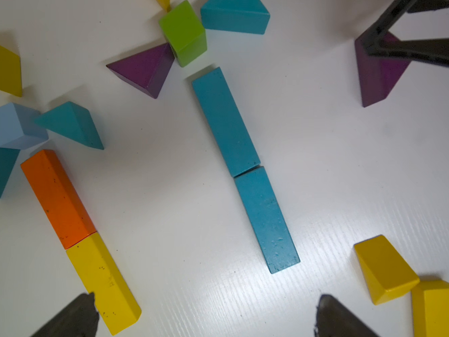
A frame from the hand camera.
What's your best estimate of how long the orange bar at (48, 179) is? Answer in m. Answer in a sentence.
The physical length of the orange bar at (48, 179) comes to roughly 0.089 m.

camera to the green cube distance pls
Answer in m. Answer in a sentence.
The distance from the camera to the green cube is 0.187 m.

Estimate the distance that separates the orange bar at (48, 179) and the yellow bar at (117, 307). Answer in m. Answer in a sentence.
The 3D distance between the orange bar at (48, 179) and the yellow bar at (117, 307) comes to 0.132 m.

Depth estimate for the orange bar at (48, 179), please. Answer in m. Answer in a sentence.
In this image, the depth of the orange bar at (48, 179) is roughly 0.216 m.

